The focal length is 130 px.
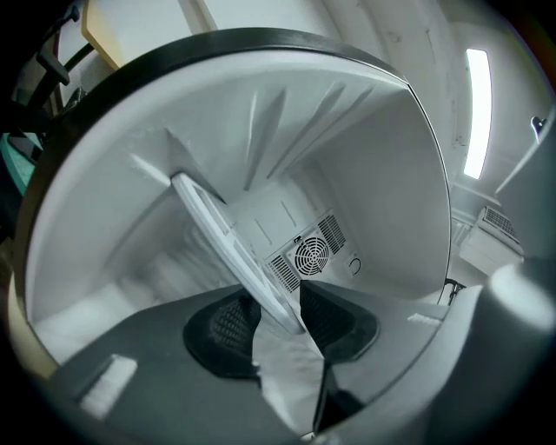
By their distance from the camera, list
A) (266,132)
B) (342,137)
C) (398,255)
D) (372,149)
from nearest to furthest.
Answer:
(266,132) < (372,149) < (342,137) < (398,255)

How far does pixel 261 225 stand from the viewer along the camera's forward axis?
0.23 m

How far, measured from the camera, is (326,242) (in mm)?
274

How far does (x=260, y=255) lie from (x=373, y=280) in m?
0.30

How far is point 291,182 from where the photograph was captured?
0.798 ft

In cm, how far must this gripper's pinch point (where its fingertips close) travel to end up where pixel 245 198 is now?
15.0

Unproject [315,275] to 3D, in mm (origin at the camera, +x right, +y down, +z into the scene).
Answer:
(79, 122, 268)

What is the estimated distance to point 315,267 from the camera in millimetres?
267

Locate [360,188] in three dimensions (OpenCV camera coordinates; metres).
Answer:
(0.151, -0.060, 0.220)

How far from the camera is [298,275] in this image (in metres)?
0.26

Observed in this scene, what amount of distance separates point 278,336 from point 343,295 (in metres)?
0.28

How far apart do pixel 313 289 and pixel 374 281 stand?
1.059 ft

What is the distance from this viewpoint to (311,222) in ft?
0.85

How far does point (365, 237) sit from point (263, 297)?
11.63 inches

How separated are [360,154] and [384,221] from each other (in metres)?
0.13

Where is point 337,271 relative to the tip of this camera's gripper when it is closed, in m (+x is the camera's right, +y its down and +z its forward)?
(0.131, 0.071, 0.178)

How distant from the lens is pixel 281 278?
0.802 ft

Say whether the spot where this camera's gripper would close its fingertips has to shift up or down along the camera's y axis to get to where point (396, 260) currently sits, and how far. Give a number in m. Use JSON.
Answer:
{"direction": "down", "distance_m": 0.034}

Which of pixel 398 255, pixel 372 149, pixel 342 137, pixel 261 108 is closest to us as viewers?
pixel 261 108

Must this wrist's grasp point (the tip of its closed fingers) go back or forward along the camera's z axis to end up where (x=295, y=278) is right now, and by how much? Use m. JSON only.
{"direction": "forward", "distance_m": 0.144}

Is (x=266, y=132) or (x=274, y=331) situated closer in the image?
(x=266, y=132)

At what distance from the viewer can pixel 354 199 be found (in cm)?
24.7

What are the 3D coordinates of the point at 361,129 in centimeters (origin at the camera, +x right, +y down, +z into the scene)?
(12.0, -13.3, 15.0)

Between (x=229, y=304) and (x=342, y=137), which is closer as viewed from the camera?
(x=229, y=304)

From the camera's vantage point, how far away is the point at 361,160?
18.4cm

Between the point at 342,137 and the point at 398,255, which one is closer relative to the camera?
the point at 342,137

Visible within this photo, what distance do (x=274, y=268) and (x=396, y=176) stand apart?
25.7 cm
